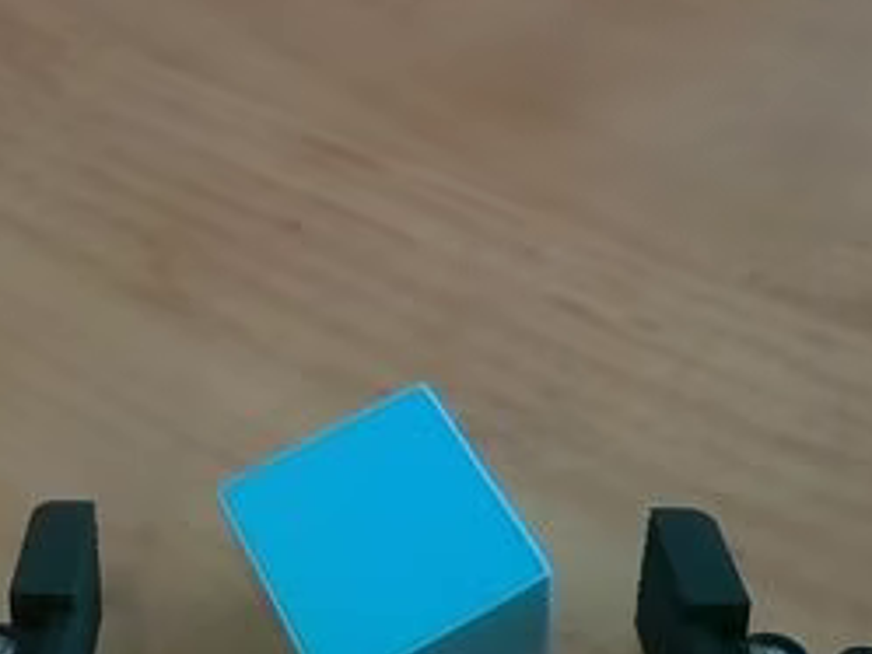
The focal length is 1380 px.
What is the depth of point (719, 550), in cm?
16.4
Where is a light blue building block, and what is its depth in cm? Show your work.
Location: (407, 578)
Opposite edges: (287, 628), (511, 512)
Size in pixels = sqrt((511 - 287)^2 + (628 - 512)^2) = 252 px
Real size ≈ 3.0 cm
Distance from the camera = focal length * real size / size in pixels = 1380 * 3.0 / 252 = 16.4 cm
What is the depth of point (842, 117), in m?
0.231
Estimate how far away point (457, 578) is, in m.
0.159
